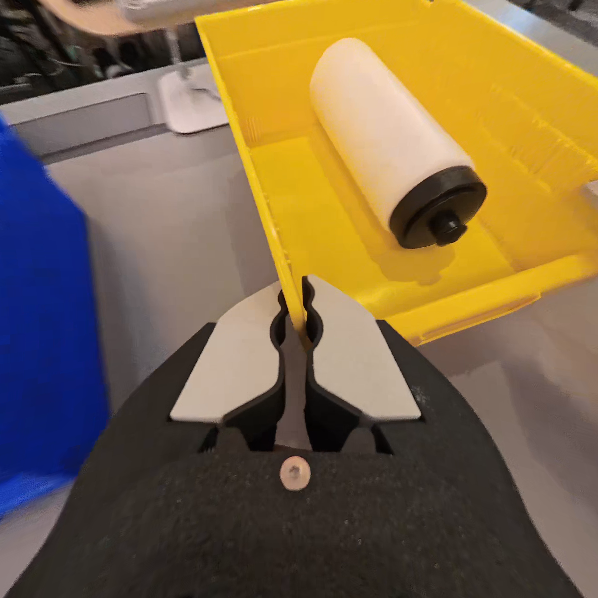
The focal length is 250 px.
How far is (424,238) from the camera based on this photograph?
0.196 meters

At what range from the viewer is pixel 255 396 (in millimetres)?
68

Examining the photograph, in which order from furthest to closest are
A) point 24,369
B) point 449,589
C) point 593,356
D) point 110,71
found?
point 110,71
point 593,356
point 24,369
point 449,589

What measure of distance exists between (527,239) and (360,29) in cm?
24.0

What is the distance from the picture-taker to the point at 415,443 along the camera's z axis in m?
0.058

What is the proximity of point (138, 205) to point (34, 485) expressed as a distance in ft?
0.884

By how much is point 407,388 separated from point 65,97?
0.622 metres

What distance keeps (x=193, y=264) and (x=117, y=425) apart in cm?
22.1

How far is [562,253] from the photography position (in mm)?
177

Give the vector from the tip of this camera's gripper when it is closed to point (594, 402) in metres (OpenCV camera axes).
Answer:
(0.231, 0.090, 0.051)

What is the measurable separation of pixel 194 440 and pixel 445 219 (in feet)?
0.634

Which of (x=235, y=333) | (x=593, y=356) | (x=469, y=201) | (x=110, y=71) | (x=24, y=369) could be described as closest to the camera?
(x=235, y=333)

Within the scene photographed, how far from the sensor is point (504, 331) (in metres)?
0.220

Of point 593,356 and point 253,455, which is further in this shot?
point 593,356

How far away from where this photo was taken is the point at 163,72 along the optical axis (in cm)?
42.0

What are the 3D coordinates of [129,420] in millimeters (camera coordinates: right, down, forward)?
(-42, 30, 62)

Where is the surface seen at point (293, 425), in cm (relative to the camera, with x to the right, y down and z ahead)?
(-0.5, 9.9, 19.6)

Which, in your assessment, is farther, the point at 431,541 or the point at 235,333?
the point at 235,333

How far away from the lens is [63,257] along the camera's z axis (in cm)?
22.0

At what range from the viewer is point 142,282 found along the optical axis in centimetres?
25.4

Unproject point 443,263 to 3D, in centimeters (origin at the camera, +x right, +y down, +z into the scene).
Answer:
(12.4, -3.0, 21.6)

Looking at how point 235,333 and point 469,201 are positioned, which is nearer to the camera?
point 235,333

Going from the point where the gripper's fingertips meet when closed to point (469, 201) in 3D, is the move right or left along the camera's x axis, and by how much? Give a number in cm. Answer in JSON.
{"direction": "right", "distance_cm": 11.7}

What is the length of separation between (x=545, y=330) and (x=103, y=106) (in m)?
0.631

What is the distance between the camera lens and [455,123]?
22.9 centimetres

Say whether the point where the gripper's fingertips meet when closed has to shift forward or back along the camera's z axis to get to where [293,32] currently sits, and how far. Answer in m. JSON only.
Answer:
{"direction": "forward", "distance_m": 0.079}

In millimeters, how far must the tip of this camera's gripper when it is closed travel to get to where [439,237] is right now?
114
